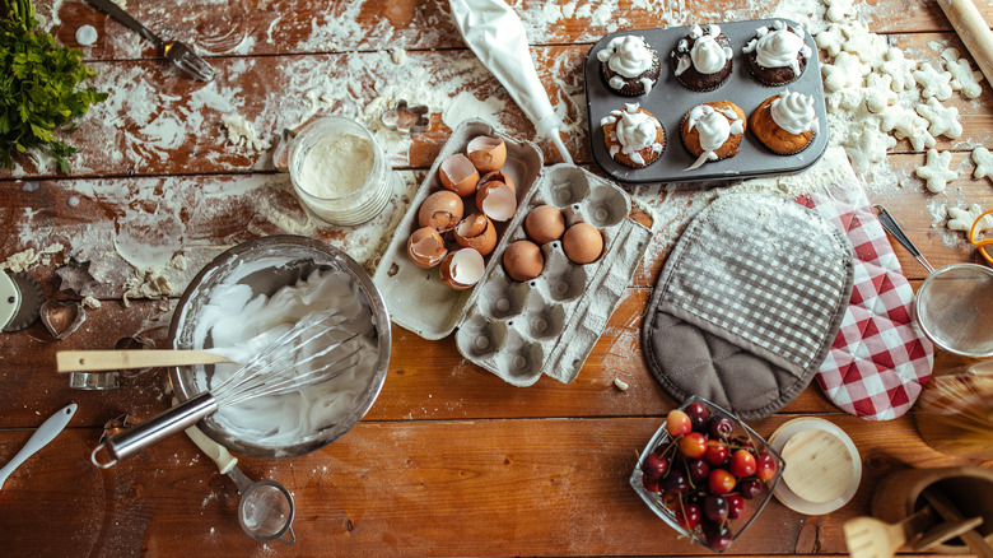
Operator: Width across the gray gingham pot holder, please.
A) 0.22 m
B) 0.10 m
Robot: A)
Operator: Based on this photo, what's the distance between the red and white checkered cloth at x=871, y=320 and the wire whisk at x=248, y=382?
A) 0.33 m
B) 0.72 m
Robot: B)
Operator: Tell me how long the red and white checkered cloth is, end to end.
A) 0.06 m
B) 0.03 m
C) 0.28 m
D) 0.13 m
Robot: C)
